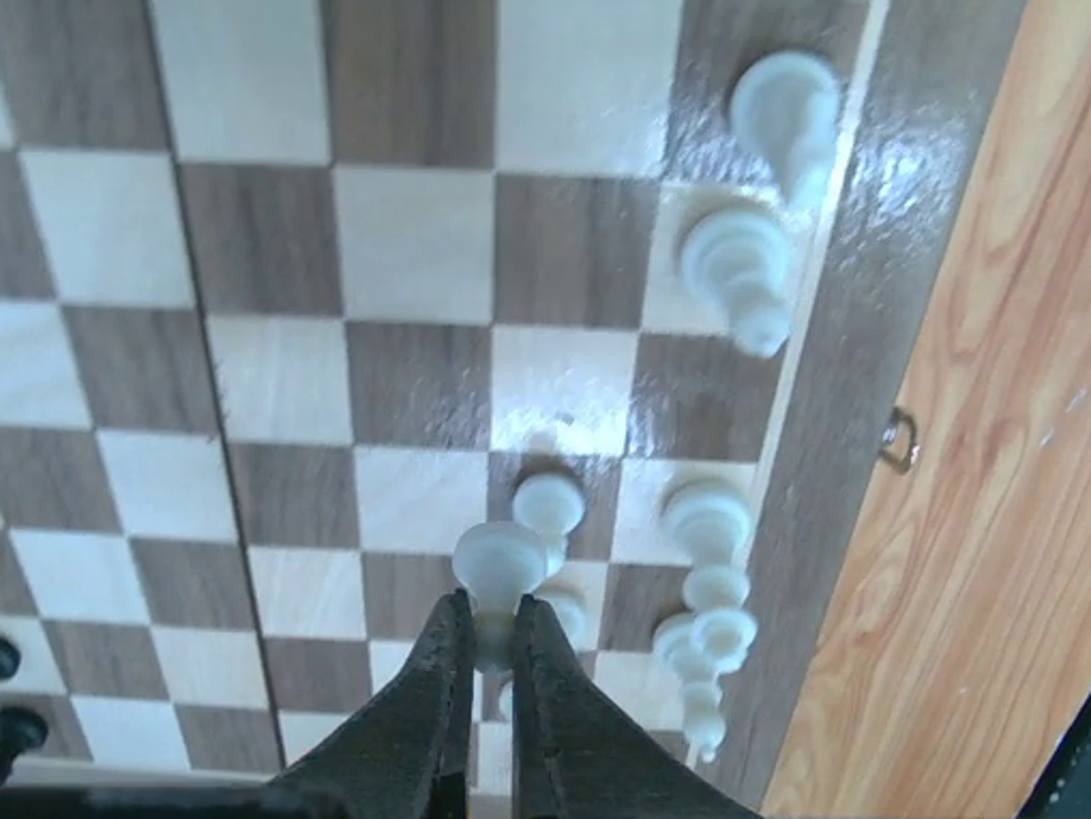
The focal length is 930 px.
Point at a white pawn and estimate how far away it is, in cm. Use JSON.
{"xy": [738, 247], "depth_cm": 16.5}
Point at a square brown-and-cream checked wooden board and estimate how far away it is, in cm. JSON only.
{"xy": [144, 281], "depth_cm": 18.4}
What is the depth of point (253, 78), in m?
0.159
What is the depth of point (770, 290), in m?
0.164
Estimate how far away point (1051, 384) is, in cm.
21.6
